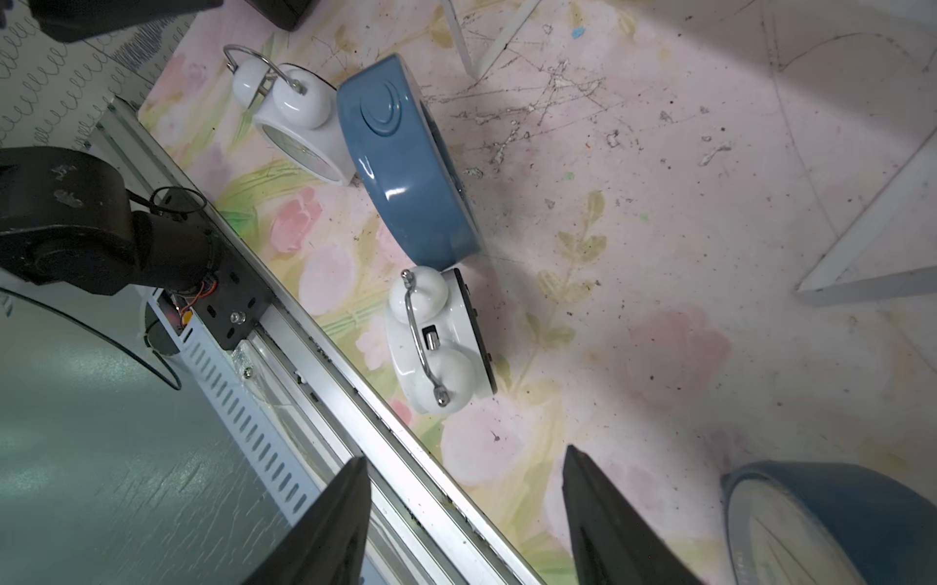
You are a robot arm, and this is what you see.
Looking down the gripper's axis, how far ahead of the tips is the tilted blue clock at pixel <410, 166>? 10.5 centimeters
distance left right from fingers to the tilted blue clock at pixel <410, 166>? Left: 2.8 centimeters
